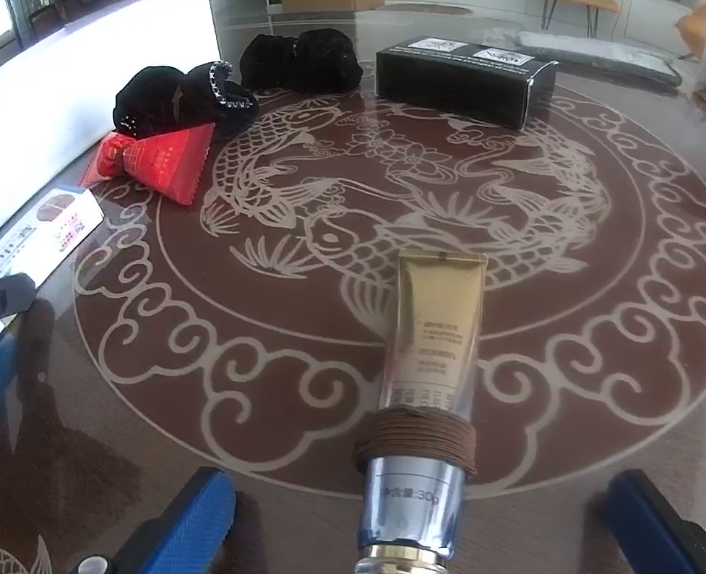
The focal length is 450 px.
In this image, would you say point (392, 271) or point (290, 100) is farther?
point (290, 100)

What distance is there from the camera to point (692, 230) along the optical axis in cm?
16.6

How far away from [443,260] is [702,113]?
1.012 ft

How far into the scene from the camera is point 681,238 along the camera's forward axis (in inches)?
6.41

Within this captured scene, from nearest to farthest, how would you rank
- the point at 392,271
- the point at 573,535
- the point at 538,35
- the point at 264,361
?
1. the point at 573,535
2. the point at 264,361
3. the point at 392,271
4. the point at 538,35

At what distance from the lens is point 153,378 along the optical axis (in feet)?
0.480

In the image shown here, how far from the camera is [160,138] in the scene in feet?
0.726

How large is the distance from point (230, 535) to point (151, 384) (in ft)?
0.208

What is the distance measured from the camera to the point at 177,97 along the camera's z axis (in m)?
0.241

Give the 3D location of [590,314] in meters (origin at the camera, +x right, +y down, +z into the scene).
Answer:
(0.083, 0.008, 0.141)

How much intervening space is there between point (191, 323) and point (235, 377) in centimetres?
3.4

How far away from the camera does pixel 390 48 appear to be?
0.261m

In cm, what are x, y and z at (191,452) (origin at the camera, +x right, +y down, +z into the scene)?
(-5.2, 4.9, 12.5)

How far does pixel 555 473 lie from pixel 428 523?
0.047 meters

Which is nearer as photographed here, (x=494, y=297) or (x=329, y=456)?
(x=329, y=456)

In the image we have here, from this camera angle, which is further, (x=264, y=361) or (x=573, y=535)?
(x=264, y=361)

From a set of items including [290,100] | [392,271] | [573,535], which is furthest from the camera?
[290,100]

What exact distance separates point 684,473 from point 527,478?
0.051 meters

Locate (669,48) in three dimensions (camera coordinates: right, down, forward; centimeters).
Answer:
(167.7, -143.8, 176.4)

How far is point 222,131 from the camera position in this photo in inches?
9.66

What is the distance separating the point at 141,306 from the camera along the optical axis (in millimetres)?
173

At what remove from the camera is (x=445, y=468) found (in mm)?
90

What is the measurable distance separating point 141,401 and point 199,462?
0.035 metres
